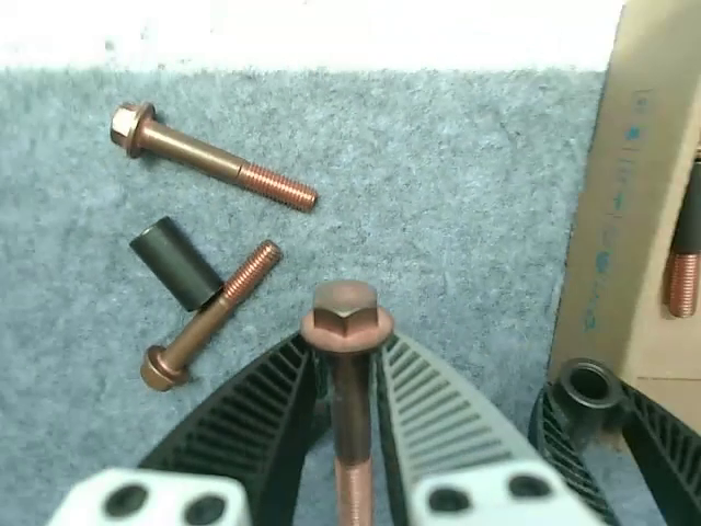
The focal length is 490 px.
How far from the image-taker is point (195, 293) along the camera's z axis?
0.613 ft

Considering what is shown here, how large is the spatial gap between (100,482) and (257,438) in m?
0.026

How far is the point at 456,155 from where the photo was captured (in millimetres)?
192

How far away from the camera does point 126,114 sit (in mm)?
170

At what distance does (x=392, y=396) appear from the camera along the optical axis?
0.099m

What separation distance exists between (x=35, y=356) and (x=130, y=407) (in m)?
0.044

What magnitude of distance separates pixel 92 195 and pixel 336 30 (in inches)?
4.40

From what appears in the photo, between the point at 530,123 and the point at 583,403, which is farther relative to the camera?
the point at 530,123

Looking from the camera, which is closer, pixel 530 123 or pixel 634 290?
pixel 634 290

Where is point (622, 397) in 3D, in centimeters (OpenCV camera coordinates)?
(8.3, 4.1, 15.1)

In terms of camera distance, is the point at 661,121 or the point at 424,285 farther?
the point at 424,285

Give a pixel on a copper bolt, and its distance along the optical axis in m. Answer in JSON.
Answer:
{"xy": [348, 379], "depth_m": 0.113}

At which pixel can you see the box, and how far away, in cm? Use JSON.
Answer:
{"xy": [646, 185], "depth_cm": 15.5}

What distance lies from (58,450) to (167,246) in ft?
0.371

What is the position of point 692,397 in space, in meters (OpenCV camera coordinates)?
(0.153, 0.060, 0.220)

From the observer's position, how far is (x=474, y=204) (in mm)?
197

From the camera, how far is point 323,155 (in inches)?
7.49

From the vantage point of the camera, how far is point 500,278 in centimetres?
20.5

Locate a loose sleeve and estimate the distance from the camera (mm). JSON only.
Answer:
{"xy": [176, 264], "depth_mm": 184}

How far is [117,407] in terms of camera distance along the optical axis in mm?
213
